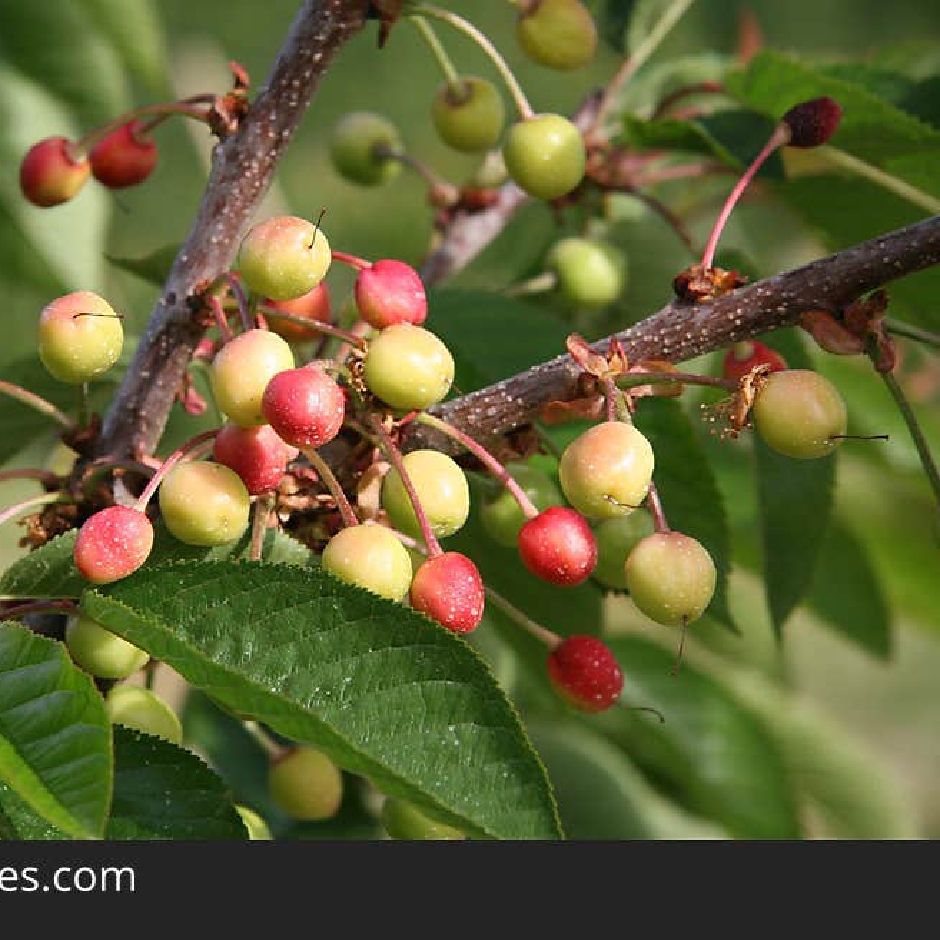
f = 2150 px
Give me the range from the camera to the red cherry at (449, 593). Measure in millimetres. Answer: 311 mm
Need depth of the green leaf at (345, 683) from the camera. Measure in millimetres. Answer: 297 mm
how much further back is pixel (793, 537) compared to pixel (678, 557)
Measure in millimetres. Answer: 82 mm
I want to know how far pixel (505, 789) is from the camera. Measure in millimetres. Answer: 290 mm
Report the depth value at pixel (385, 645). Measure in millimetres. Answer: 301 mm
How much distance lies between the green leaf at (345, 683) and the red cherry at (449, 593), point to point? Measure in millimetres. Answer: 23 mm
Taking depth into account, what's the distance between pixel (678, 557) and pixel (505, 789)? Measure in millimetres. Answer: 49 mm
